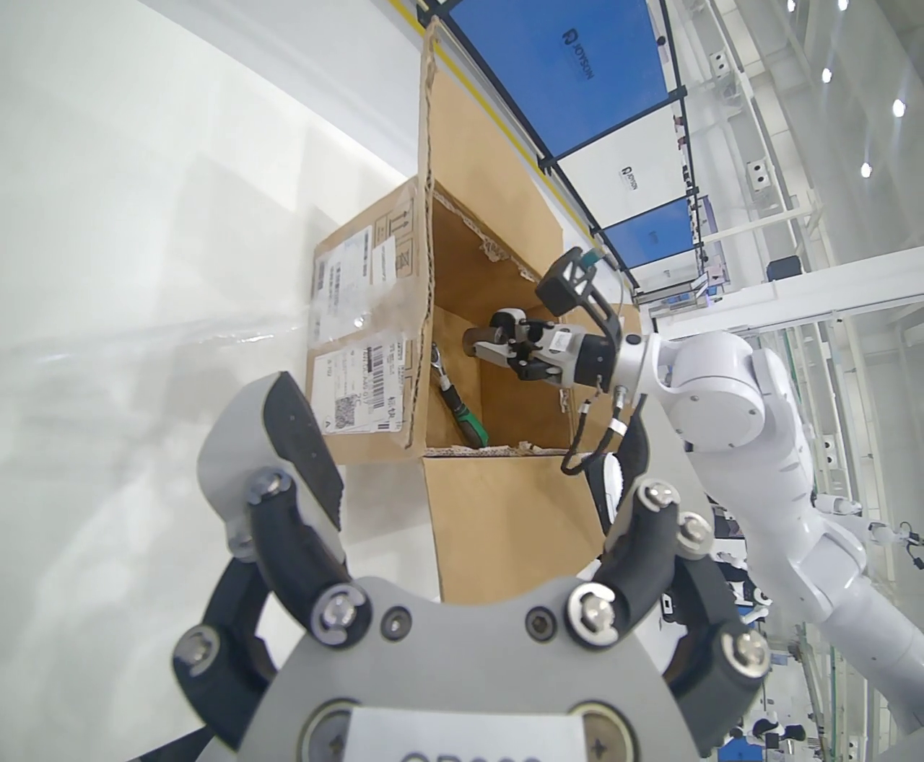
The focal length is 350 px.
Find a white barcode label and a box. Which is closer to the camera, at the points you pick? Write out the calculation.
White barcode label: at (357, 384), depth ≈ 29.1 cm
Box: at (463, 242), depth ≈ 36.9 cm
Comparison: 29.1 < 36.9
Closer: white barcode label
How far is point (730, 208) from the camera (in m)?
4.950
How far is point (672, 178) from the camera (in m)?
3.033
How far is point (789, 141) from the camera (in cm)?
451.8
